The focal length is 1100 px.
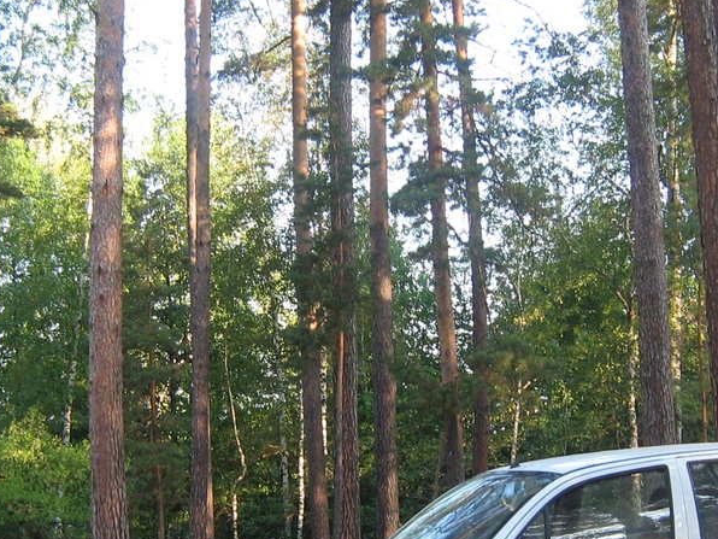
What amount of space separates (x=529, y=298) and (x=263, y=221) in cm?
829

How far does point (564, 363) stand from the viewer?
29.8m

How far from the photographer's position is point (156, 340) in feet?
97.6

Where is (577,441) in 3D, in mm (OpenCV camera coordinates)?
(6593, 5230, 33284)

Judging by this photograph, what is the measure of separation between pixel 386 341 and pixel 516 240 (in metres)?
10.7

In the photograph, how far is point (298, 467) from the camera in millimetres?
35952

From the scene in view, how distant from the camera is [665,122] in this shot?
2603 centimetres

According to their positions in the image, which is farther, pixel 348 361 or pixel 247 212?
pixel 247 212

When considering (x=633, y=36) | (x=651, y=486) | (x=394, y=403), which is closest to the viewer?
(x=651, y=486)

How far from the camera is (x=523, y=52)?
2552cm

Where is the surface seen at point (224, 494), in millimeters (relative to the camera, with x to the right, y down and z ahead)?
(-4443, 7442, 35574)

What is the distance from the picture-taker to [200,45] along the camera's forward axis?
70.0 feet

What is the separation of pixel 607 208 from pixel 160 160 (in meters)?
14.5

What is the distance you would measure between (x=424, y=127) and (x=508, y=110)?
6.91 ft

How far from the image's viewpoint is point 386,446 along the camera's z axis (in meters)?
20.8

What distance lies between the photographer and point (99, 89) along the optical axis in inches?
604

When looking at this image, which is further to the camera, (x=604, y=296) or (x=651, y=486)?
(x=604, y=296)

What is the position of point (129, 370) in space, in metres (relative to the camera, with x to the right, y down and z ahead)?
(-6.36, 2.80, 29.92)

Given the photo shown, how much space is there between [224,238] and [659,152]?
562 inches

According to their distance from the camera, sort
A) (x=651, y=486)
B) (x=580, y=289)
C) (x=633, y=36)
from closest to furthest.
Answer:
(x=651, y=486), (x=633, y=36), (x=580, y=289)

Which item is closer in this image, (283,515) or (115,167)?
(115,167)

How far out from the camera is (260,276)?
33669 millimetres

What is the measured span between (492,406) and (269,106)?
13.4 m
